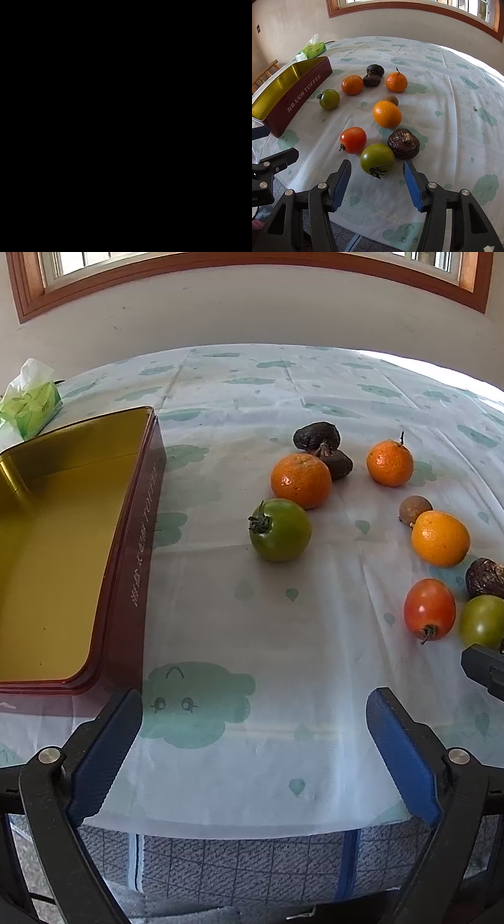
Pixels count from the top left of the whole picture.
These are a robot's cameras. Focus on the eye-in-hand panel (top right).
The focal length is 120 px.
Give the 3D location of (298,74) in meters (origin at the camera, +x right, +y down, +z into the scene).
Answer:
(-0.279, -0.189, 0.327)

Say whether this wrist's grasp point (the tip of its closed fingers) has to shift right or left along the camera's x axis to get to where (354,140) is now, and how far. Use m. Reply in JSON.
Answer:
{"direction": "left", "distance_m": 0.027}

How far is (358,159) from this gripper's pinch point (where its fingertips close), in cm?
3.0

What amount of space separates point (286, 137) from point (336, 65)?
0.26 metres

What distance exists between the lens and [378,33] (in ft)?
2.57

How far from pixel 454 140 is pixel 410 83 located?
5.71 inches

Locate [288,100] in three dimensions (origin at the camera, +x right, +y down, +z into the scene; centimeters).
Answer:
(-17.1, -5.2, 17.8)

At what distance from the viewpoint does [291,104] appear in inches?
7.33

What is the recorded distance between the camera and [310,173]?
0.13 metres

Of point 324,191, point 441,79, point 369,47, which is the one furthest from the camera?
point 369,47

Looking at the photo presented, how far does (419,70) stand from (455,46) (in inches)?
30.78

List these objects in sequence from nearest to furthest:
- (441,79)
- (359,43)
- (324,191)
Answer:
(324,191)
(441,79)
(359,43)

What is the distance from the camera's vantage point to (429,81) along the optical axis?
23.9cm

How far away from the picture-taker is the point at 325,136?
0.17m

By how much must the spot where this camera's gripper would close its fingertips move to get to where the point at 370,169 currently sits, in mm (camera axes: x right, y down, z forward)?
(-8, 0, -15)

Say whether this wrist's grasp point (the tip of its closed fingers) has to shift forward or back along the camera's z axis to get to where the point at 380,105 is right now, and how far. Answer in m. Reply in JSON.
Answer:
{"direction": "forward", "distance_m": 0.028}

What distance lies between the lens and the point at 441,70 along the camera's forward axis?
0.28m

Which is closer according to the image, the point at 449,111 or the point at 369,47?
the point at 449,111

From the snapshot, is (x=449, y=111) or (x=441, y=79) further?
(x=441, y=79)

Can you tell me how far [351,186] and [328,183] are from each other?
0.187 feet

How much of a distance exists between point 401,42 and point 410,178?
56.2cm

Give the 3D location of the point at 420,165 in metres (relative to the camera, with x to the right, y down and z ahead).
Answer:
(0.052, 0.048, 0.134)

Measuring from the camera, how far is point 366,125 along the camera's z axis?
6.87 inches

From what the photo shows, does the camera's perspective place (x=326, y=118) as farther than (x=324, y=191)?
Yes

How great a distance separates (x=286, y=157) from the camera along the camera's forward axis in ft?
0.32

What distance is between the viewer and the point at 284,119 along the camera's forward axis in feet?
0.58
